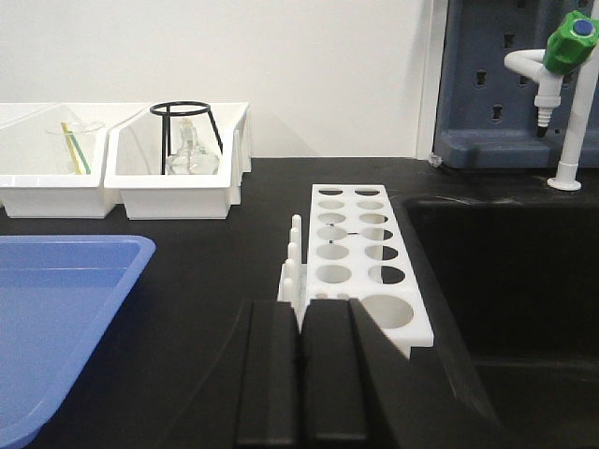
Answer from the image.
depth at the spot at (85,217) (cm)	61.9
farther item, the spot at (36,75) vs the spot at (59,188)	spot at (36,75)
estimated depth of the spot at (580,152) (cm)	71.5
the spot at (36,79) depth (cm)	81.3
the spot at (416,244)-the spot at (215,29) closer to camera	spot at (416,244)
